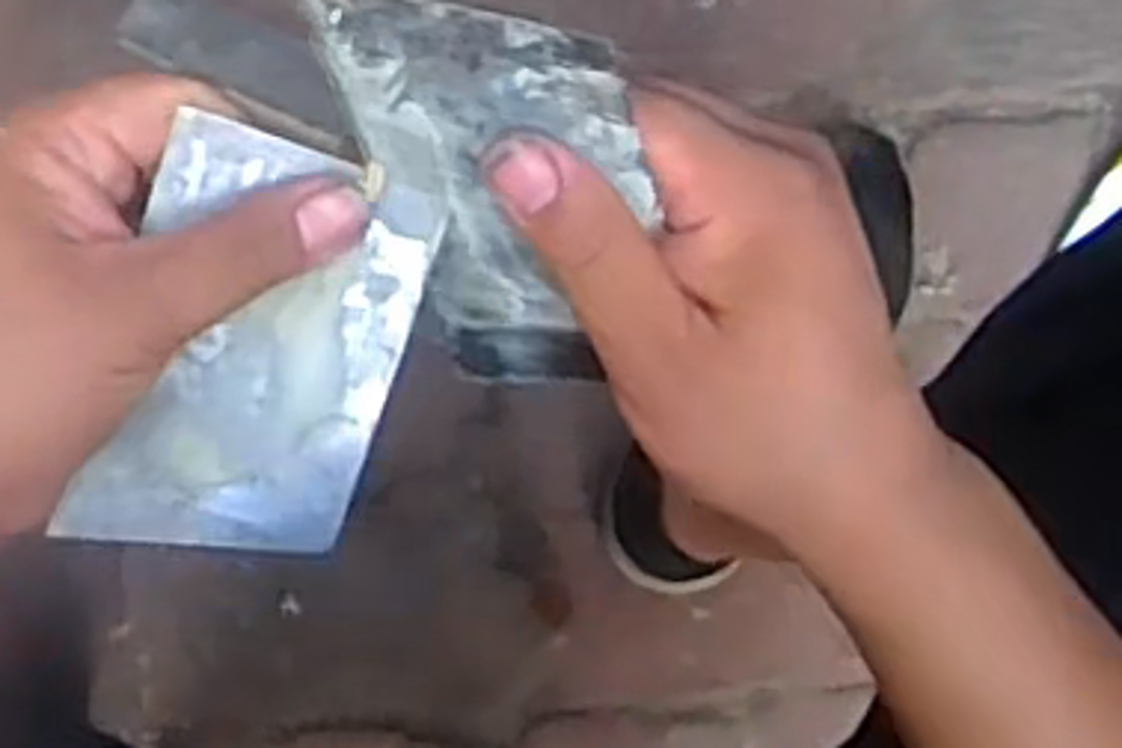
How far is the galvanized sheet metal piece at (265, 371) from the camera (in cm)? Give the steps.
Edges: (313, 148), (196, 549)
Real size ≈ 11.0 cm
Size in pixels = √((313 - 196)² + (549 - 148)²) = 418 px
Focal length ≈ 1650 px
Distance from the camera = focal length · real size / size in pixels = 1650 · 11.0 / 418 = 43.4 cm
